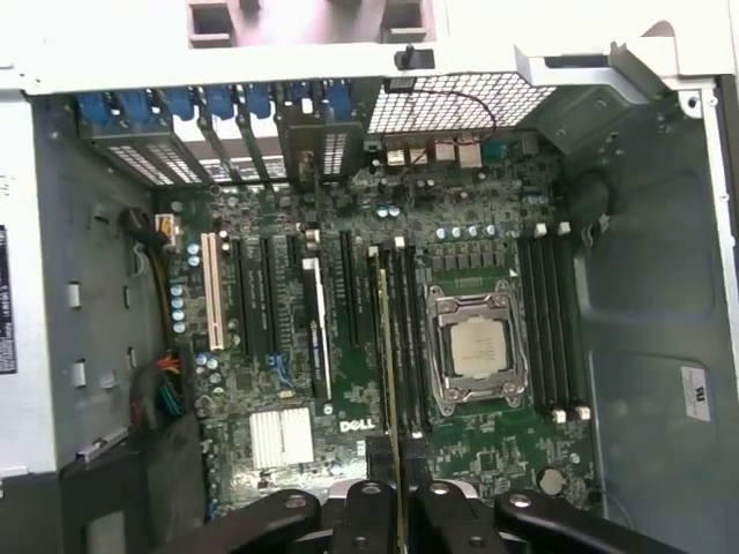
**Question:** Calculate the distance from the short white word near (355, 426) to the small white sticker near (692, 396).
[A] 22.4 cm
[B] 49.0 cm
**Answer:** A

**Question:** Give me the range from the camera to the green board near (469, 436).
[A] 23.9 cm
[B] 54.6 cm
[C] 82.6 cm
[D] 36.1 cm
**Answer:** D

**Question:** depth from camera for the small white sticker near (692, 396)
[A] 12.8 cm
[B] 56.5 cm
[C] 26.9 cm
[D] 118.9 cm
**Answer:** C

**Question:** The grey wall near (647, 345) — depth?
[A] 14.4 cm
[B] 30.3 cm
**Answer:** B

**Question:** Quick check: how far is point (86, 255) from the grey wall near (647, 345)?
[A] 351.2 cm
[B] 74.8 cm
[C] 34.5 cm
[D] 162.0 cm
**Answer:** C

**Question:** Need to know the nearer one: point (728, 324) or the short white word near (355, 426).
[A] point (728, 324)
[B] the short white word near (355, 426)
**Answer:** A

**Question:** What is the distance between the camera and point (86, 255)?
[A] 51.2 cm
[B] 23.7 cm
**Answer:** B

**Question:** does point (226, 374) sit closer to the lens than point (27, 342) does
[A] No
[B] Yes
**Answer:** A

